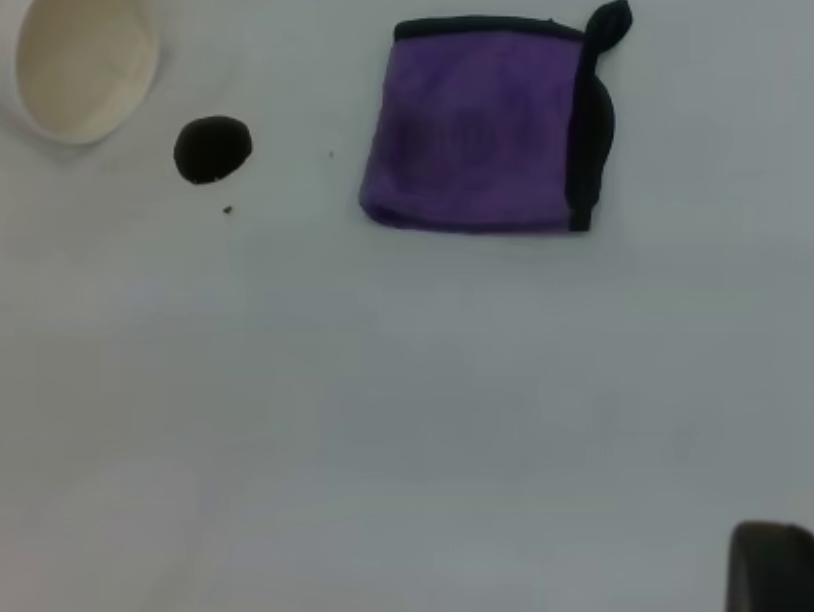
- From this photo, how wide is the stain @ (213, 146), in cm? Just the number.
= 3.8
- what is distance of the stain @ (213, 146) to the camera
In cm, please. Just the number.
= 61.2
